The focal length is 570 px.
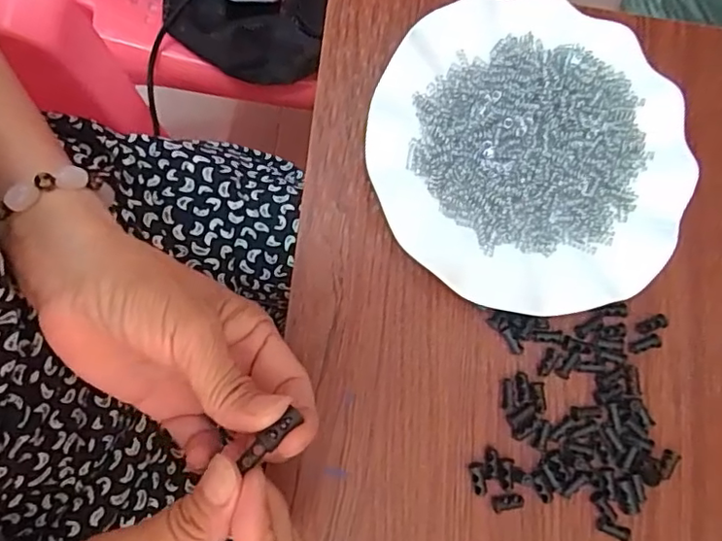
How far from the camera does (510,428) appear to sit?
1.054 ft

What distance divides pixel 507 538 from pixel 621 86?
0.270m

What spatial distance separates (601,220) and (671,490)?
15.6 centimetres

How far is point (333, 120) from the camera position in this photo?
1.128 ft

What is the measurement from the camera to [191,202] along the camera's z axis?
418mm

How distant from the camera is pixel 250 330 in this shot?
0.261 meters

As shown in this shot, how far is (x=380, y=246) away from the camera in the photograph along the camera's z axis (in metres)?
0.335

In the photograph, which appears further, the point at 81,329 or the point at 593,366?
the point at 593,366

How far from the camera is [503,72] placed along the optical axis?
0.342 m

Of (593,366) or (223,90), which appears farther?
(223,90)

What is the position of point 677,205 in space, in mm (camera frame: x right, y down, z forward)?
(182, -38, 328)

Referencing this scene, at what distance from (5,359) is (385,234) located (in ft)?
0.664

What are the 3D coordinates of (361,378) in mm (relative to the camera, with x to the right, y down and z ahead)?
(1, 61, 322)

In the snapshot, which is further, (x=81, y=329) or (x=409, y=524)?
(x=409, y=524)

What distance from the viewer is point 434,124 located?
0.332 meters

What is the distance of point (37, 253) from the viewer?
0.243 meters

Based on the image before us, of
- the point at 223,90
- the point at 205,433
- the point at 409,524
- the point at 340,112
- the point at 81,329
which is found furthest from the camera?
the point at 223,90

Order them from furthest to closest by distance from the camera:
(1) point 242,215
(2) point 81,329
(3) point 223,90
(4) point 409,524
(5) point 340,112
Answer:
(3) point 223,90 → (1) point 242,215 → (5) point 340,112 → (4) point 409,524 → (2) point 81,329

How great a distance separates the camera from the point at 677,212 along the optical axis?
0.326 metres

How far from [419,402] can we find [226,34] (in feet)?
1.342

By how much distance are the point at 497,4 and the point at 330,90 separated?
11.1 cm

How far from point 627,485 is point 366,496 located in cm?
14.4

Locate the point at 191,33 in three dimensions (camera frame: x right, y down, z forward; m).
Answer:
(-0.163, -0.228, 0.547)
